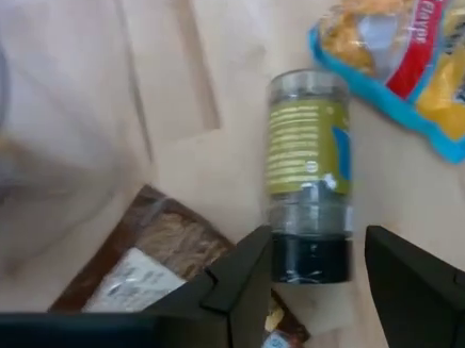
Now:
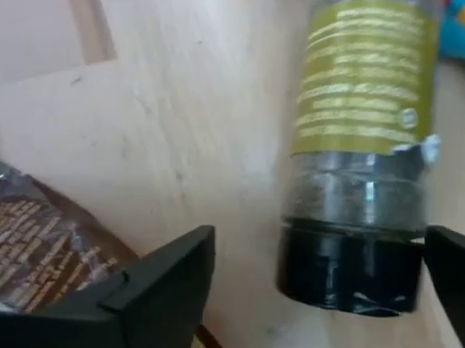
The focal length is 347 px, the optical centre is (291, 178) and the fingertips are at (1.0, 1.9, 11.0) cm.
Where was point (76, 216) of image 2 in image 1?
[202, 223]
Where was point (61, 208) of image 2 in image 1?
[193, 218]
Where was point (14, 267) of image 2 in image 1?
[172, 249]
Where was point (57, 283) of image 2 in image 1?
[197, 259]
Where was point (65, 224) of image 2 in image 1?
[198, 227]
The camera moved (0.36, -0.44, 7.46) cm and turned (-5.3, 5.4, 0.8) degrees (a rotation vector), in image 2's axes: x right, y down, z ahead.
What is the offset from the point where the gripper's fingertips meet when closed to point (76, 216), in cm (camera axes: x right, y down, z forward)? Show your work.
Same point in image 1: (202, 223)
Lens distortion: small
Corrected for the turn = (202, 223) rotated by (5.3, -5.4, -0.8) degrees = (167, 193)
Shift in x = 167 - 76 = 91 px
Pixels from centre = 167 - 291 = -124 px
Depth = (focal length × move right - pixels from centre × move ahead) / shift = (347 × 0.36 - (-124) × 7.46) / 91 = (124.92 - (-925.04)) / 91 = 1049.96 / 91 = 11.5 cm
Right of the camera = (x - centre x) × depth / focal length = (76 - 291) × 11.5 / 347 = -7.1 cm
Down from the camera = (y - centre y) × depth / focal length = (216 - 178) × 11.5 / 347 = 1.3 cm
Offset = (right, down, depth) - fingertips = (-7.1, 1.3, 11.5) - (1.0, 1.9, 11.0) = (-8.1, -0.6, 0.5) cm
Between the fingers? no
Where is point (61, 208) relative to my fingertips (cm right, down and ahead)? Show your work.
Same point in image 1: (193, 218)
Lens distortion: small
Corrected for the turn = (193, 218) rotated by (5.3, -5.4, -0.8) degrees = (158, 188)
Shift in x = 158 - 61 = 97 px
Pixels from centre = 158 - 291 = -133 px
Depth = (focal length × move right - pixels from centre × move ahead) / shift = (347 × 0.36 - (-133) × 7.46) / 97 = (124.92 - (-992.18)) / 97 = 1117.1 / 97 = 11.5 cm
Right of the camera = (x - centre x) × depth / focal length = (61 - 291) × 11.5 / 347 = -7.6 cm
Down from the camera = (y - centre y) × depth / focal length = (208 - 178) × 11.5 / 347 = 1.0 cm
Offset = (right, down, depth) - fingertips = (-7.6, 1.0, 11.5) - (1.0, 1.9, 11.0) = (-8.6, -0.9, 0.5) cm
Between the fingers? no
